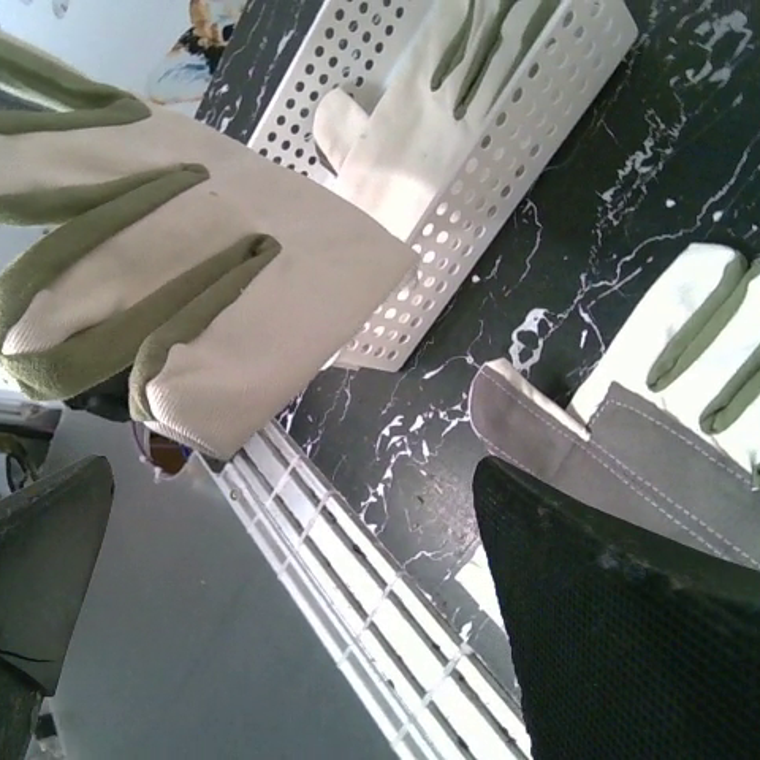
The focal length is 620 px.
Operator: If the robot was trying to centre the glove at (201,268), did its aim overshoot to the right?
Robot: yes
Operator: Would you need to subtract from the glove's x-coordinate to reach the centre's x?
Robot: no
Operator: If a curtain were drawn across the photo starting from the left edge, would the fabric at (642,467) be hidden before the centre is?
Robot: no
